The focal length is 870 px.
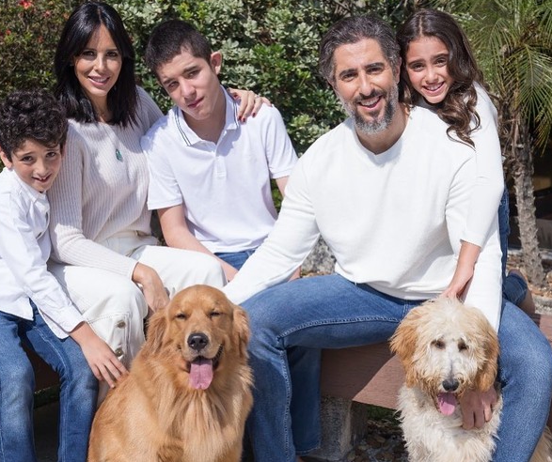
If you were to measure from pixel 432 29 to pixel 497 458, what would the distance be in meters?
1.85

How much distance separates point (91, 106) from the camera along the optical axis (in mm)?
4254

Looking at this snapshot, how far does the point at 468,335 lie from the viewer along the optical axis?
3.22 metres

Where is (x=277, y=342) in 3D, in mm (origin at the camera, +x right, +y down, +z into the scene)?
(8, 469, 3643)

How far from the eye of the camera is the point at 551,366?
3322mm

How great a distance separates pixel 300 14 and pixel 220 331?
3.94 meters

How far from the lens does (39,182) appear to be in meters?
3.79

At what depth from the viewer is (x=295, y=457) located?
148 inches

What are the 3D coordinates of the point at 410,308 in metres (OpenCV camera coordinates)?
(0.58, 0.33, 3.70)

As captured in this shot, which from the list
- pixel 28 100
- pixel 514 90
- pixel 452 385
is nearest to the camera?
pixel 452 385

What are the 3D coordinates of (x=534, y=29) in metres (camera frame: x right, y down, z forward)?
(1.87, -1.46, 6.27)

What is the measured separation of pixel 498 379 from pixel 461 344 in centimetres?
33

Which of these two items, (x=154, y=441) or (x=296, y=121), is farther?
(x=296, y=121)

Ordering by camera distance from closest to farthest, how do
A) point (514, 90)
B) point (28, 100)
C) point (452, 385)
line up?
point (452, 385) → point (28, 100) → point (514, 90)

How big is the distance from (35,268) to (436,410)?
1767mm

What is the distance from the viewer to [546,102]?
6212 millimetres

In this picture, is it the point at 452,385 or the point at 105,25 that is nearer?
the point at 452,385

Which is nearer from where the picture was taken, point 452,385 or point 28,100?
point 452,385

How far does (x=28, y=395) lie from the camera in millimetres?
3624

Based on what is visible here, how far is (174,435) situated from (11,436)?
0.71 meters

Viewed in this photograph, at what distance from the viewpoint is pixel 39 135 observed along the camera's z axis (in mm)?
3744

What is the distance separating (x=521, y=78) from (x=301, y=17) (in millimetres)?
1734

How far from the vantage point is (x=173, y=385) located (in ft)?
11.2
